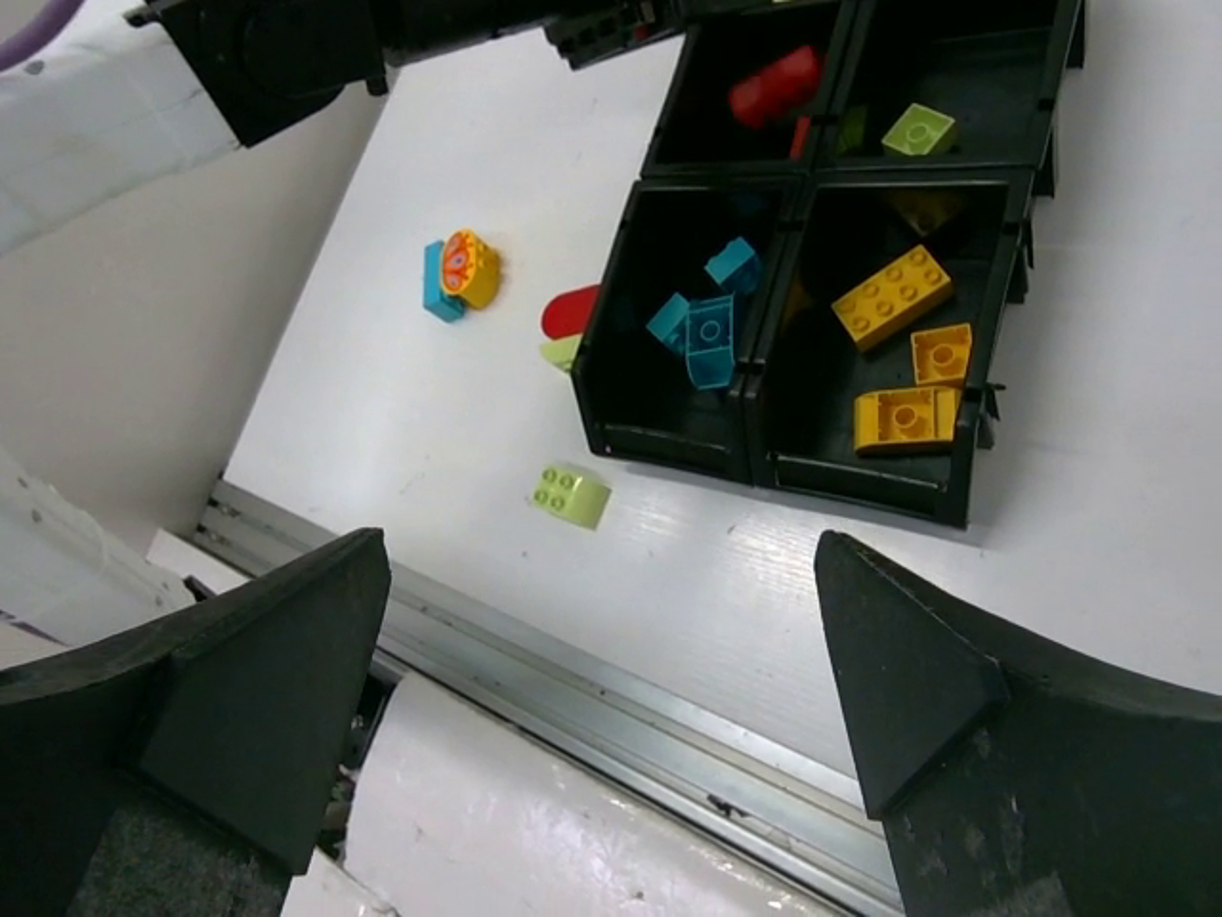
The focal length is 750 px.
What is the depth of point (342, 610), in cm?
12.7
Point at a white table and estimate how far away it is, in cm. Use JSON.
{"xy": [1146, 383], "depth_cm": 38.6}
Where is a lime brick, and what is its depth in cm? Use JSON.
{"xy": [919, 128], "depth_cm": 46.4}
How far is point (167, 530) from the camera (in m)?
0.78
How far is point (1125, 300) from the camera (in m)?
0.40
